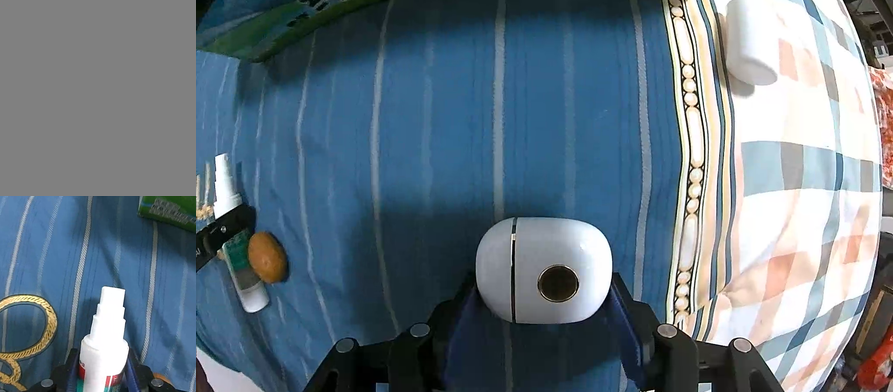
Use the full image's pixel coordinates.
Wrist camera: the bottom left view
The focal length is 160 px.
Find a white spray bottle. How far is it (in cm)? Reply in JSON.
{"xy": [99, 368], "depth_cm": 8.6}
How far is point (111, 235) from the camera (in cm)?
10.9
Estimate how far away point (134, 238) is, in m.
0.109
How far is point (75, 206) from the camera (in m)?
0.107
